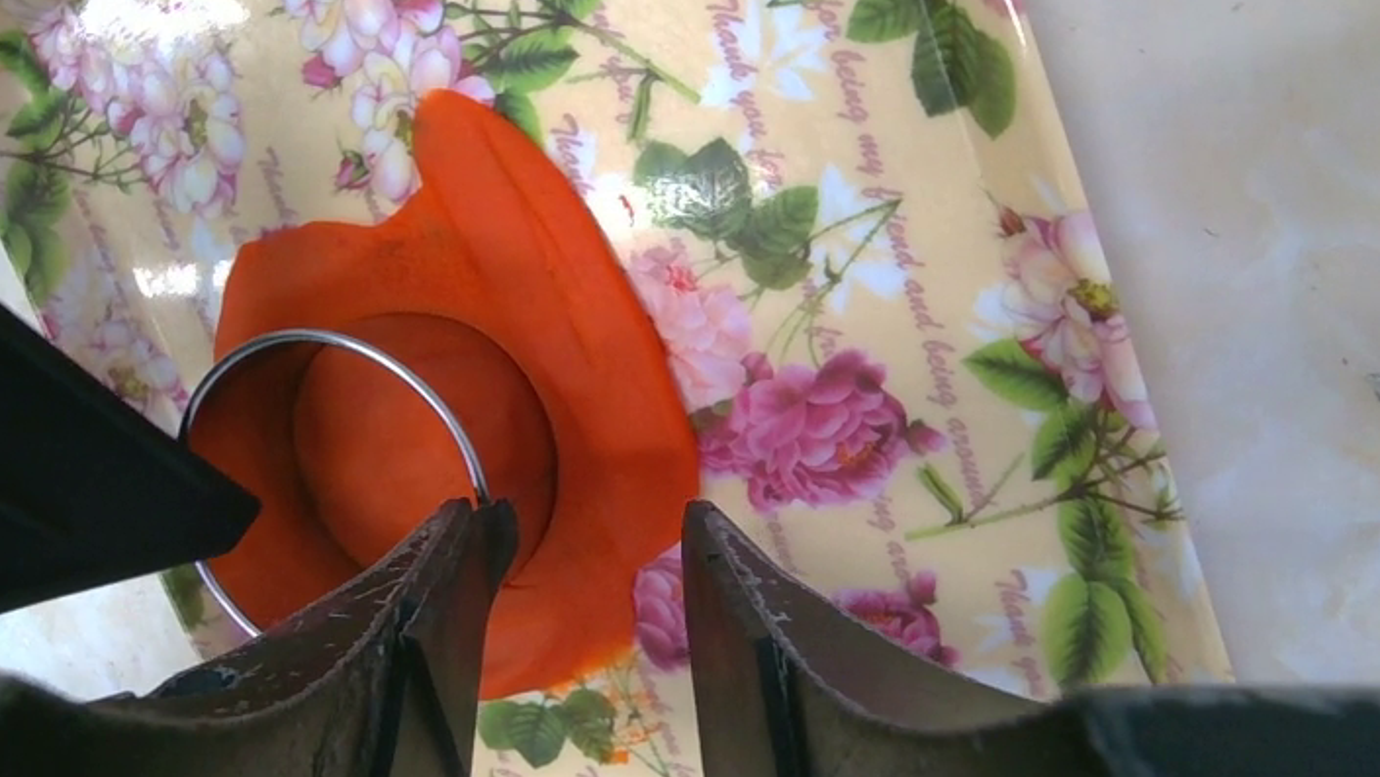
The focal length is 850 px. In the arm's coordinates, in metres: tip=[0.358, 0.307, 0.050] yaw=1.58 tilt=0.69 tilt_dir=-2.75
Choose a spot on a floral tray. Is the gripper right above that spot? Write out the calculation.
Floral tray: at (184, 73)
Going straight down, the gripper lands at: (619, 481)
Offset right in the picture ≈ -0.102 m
Offset up in the picture ≈ 0.084 m
Picture right, in the arm's axes = (cos(yaw), sin(yaw)) = (cos(1.58), sin(1.58)) = (-0.009, 1.000)
Picture up, in the arm's axes = (-sin(yaw), cos(yaw)) = (-1.000, -0.009)
Move = offset right × picture right + offset up × picture up = -0.102 × (-0.009, 1.000) + 0.084 × (-1.000, -0.009) = (-0.083, -0.103) m
Goal = tip + move = (0.358, 0.307) + (-0.083, -0.103) = (0.275, 0.204) m
Distance to move = √((-0.083)² + (-0.103)²) = 0.132 m
Lined up (within 0.02 m)? 0.132 ≥ 0.02, so no
